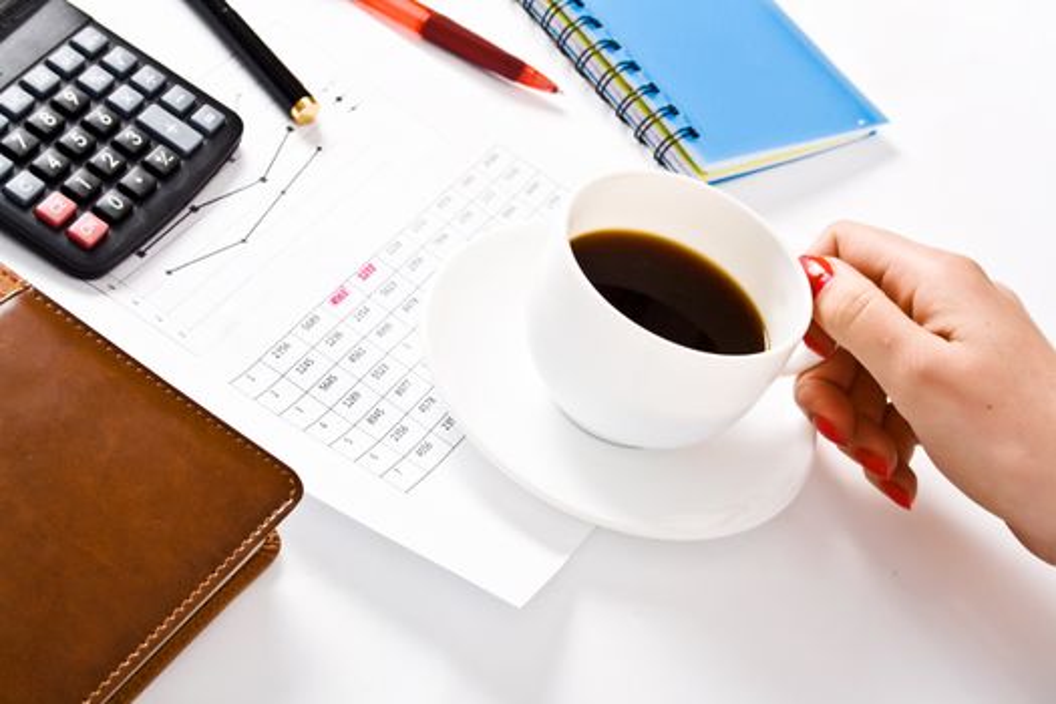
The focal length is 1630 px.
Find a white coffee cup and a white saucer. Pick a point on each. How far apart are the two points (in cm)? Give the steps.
White coffee cup: at (640, 359), depth ≈ 52.6 cm
White saucer: at (572, 453), depth ≈ 57.3 cm
Gap across the image ≈ 3.9 cm
Depth gap = 57.3 − 52.6 = 4.7 cm
Straight-line distance = √(gap across the image² + depth gap²) = √(3.9² + 4.7²) = 6.1 cm
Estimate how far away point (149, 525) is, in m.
0.508
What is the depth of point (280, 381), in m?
0.578
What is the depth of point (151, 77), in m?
0.622
